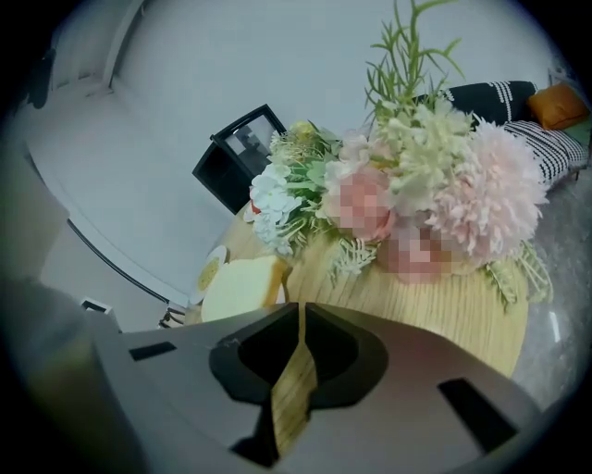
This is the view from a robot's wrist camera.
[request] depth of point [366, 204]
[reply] 63 mm
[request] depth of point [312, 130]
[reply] 232 mm
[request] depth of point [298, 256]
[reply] 165 mm
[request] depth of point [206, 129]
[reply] 811 mm
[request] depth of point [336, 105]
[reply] 658 mm
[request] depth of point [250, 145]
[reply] 723 mm
